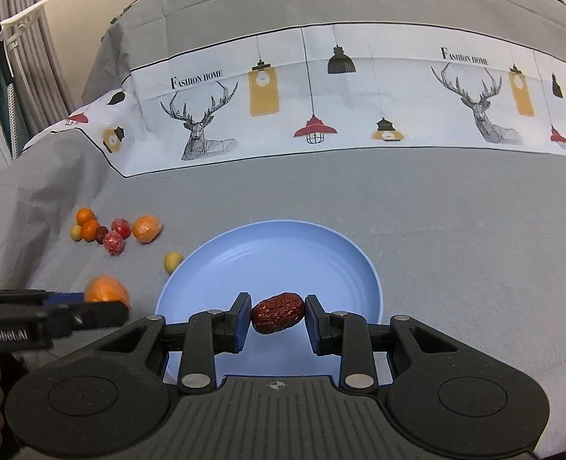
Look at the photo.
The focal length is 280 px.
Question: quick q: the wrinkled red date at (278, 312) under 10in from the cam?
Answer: Yep

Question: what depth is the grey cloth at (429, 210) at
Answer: Roughly 12.3in.

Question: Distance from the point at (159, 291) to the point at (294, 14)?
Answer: ~23.2in

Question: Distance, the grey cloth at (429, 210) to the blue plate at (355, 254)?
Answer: I'd say 5.6in.

